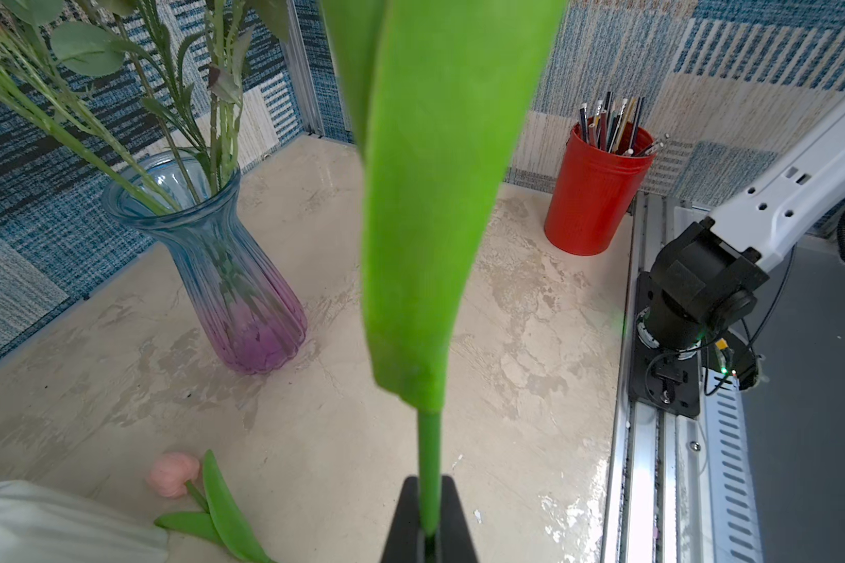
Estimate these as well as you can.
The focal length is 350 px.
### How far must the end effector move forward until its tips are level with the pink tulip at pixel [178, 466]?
16.1 cm from the fingertips.

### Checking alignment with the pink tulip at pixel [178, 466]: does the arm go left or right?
For the pink tulip at pixel [178, 466], it's left.

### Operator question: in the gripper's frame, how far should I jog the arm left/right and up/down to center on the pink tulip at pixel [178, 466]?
Move 24.0 cm left and 18.9 cm down.

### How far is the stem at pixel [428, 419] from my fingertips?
It measures 3.1 cm.

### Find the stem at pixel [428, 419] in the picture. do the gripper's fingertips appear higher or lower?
The gripper's fingertips are lower in the picture.

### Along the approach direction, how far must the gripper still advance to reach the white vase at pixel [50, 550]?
About 6.3 cm.

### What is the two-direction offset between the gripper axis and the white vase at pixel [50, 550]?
Move the gripper 23.7 cm left and 13.8 cm down.

